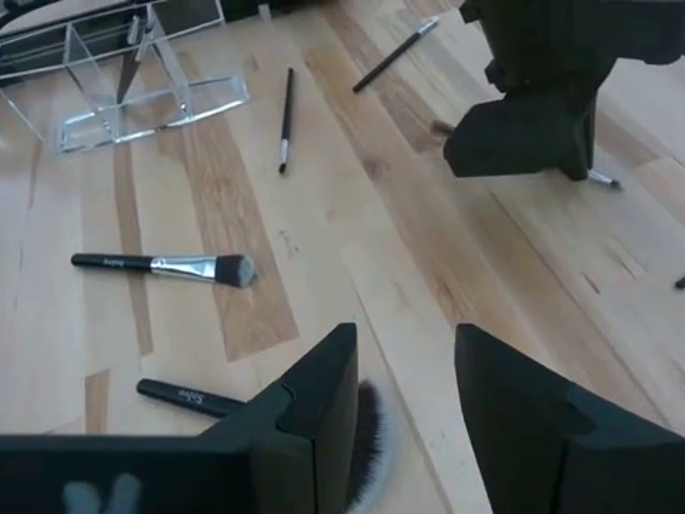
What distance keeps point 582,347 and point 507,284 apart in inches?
2.24

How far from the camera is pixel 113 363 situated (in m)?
0.293

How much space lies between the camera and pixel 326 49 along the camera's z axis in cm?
46.6

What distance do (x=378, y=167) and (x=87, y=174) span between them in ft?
0.810

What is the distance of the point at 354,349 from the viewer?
0.302ft

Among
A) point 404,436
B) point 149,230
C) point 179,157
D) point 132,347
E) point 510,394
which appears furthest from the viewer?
point 179,157

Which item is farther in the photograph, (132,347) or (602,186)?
(602,186)

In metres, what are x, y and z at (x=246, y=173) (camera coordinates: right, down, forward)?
(-0.077, -0.067, 0.378)

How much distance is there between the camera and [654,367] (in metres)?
0.248

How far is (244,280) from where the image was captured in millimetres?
313

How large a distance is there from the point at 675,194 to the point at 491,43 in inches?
6.92

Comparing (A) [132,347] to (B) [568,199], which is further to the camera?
(B) [568,199]

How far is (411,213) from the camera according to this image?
332 mm

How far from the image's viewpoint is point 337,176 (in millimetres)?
363

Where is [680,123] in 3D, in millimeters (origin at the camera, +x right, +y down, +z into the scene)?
(266, -105, 351)

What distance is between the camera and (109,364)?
293 millimetres

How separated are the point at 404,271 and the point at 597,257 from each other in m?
0.125
